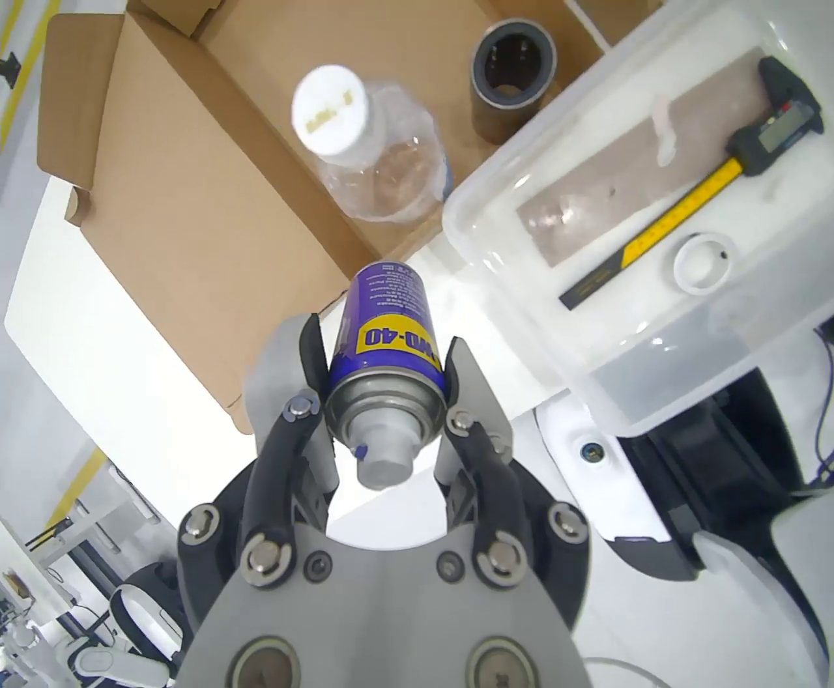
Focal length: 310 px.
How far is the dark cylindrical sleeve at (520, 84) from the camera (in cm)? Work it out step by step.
Real size ≈ 4.8 cm
Opposite edges: (470, 73), (548, 90)
Apparent size = √((548 − 470)² + (90 − 73)²) = 80 px
Depth = focal length × real size / apparent size = 310 × 4.8 / 80 = 18.6 cm
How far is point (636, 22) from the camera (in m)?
0.17
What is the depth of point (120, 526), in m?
1.93
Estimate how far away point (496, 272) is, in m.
0.28
